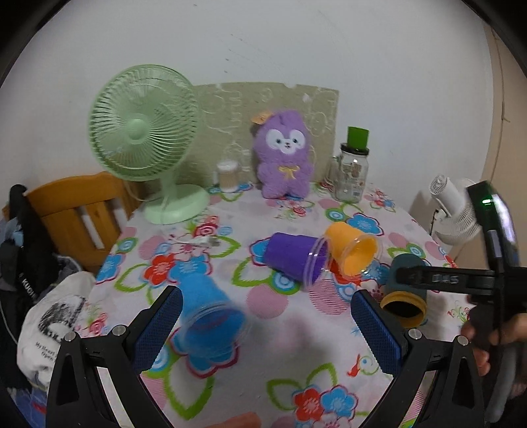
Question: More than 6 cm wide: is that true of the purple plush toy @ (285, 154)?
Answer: Yes

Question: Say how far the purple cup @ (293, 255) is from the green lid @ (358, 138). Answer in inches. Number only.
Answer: 13.0

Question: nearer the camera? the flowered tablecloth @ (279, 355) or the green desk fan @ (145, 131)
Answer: flowered tablecloth

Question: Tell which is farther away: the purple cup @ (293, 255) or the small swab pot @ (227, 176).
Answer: small swab pot

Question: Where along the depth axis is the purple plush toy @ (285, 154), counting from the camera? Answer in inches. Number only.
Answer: 17.1

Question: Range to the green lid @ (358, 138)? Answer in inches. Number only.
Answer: 15.4

